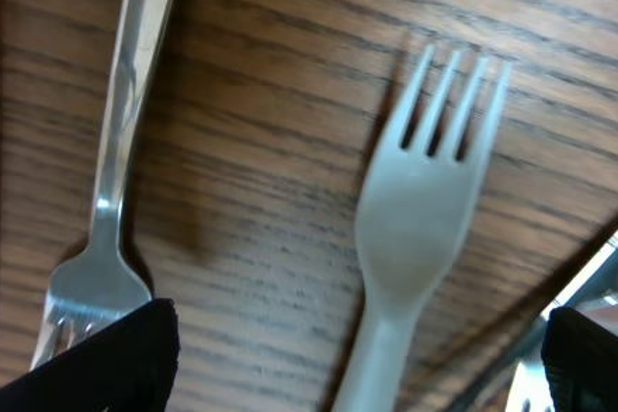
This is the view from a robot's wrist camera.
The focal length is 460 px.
Input: Is the white plastic fork at [423, 187] located at the right of the gripper, in this picture? Write 1 for yes and 0 for no.
Output: 1
Input: How far in front of the tool tip does the white plastic fork at [423, 187] sit along the tool axis, ignoring sideways offset? Tell me briefly.
Output: Estimated 0.8 in.
